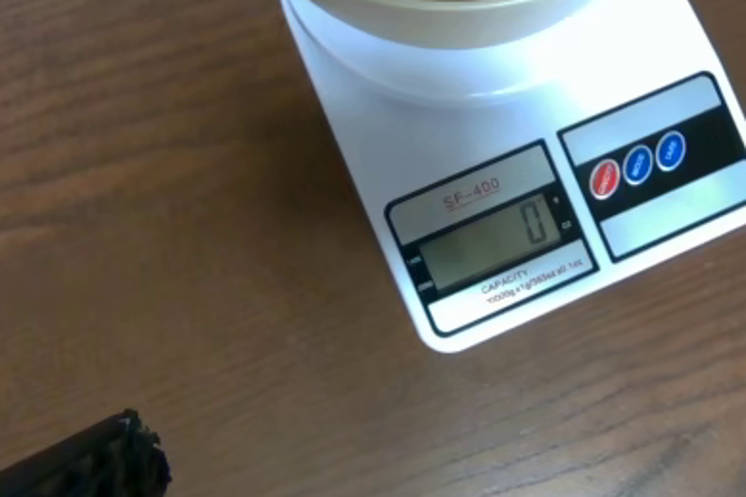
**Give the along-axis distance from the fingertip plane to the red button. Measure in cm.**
15.7 cm

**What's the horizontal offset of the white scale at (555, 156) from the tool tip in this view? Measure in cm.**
Right by 3.6 cm

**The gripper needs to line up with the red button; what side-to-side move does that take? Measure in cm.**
Right by 5.5 cm

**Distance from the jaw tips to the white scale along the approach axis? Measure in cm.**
16.0 cm

